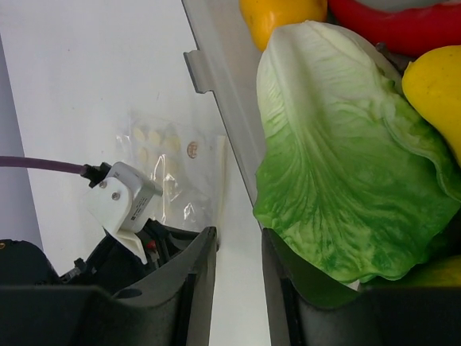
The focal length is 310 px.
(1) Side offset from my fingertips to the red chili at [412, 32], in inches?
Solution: It comes to 4.2 inches to the right.
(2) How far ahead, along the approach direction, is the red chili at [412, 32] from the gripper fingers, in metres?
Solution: 0.117 metres from the fingertips.
